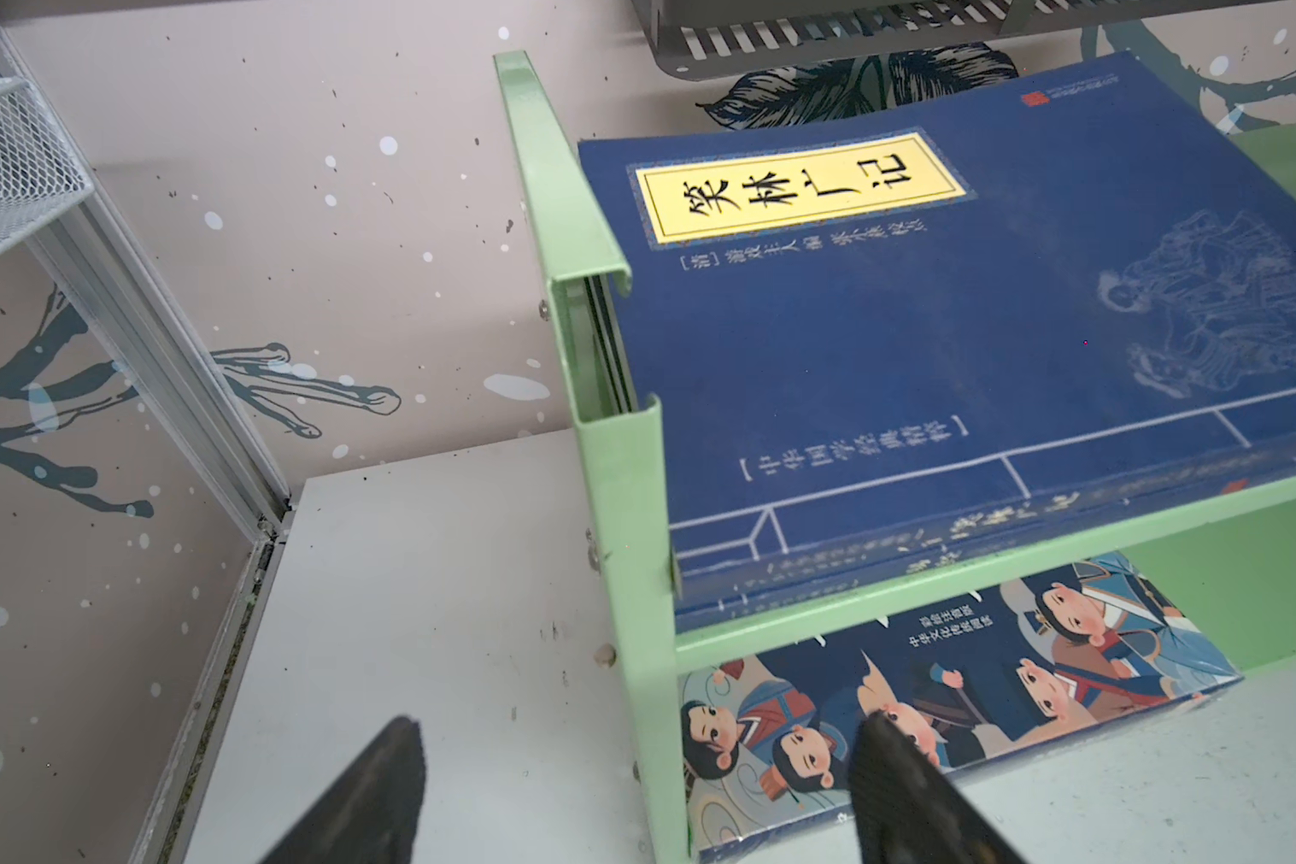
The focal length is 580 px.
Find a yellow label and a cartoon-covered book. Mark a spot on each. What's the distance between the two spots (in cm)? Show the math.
Yellow label: pixel (724, 196), depth ≈ 16.6 cm
Cartoon-covered book: pixel (998, 670), depth ≈ 24.5 cm
Gap in the image plane ≈ 20.6 cm
Depth gap = 24.5 - 16.6 = 7.9 cm
Straight-line distance = √(gap in the image plane² + depth gap²) = √(20.6² + 7.9²) = 22.1 cm
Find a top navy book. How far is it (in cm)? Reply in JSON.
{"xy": [981, 303], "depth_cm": 14.2}
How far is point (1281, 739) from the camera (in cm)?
35.2
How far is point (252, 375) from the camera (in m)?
0.527
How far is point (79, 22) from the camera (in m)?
0.365
